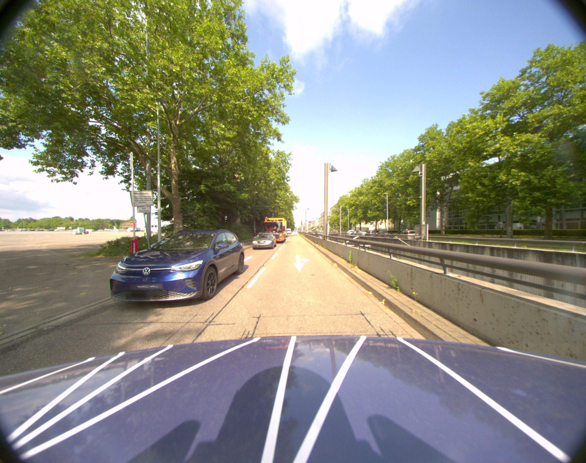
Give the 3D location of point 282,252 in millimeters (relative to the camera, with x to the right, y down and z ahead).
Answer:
(-914, 1424, 15429)

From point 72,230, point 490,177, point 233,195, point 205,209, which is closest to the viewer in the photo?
point 205,209

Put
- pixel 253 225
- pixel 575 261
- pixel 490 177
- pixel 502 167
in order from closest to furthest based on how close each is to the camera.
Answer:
1. pixel 575 261
2. pixel 490 177
3. pixel 502 167
4. pixel 253 225

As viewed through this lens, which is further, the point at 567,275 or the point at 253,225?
the point at 253,225

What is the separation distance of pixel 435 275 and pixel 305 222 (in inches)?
1677

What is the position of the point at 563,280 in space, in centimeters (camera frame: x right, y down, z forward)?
(1008, 176, 770)

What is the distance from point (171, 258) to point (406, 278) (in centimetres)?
508

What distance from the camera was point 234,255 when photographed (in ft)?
21.7

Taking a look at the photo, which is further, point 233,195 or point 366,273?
point 233,195

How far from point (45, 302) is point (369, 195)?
63794 millimetres

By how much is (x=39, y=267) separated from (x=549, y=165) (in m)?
33.2

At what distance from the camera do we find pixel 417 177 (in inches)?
1307

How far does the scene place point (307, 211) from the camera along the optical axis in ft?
150

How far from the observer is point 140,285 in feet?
12.4

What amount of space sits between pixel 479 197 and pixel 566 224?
2242 centimetres

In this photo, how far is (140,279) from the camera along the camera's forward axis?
12.4 feet

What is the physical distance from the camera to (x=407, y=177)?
38.2 meters

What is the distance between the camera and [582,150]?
16.8 meters

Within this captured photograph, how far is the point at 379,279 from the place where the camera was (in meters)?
5.50

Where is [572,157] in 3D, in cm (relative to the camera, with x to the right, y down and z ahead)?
(2332, -638, 1726)

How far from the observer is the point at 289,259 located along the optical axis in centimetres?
1160

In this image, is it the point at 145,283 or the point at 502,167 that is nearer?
the point at 145,283

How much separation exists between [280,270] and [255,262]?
3119 millimetres
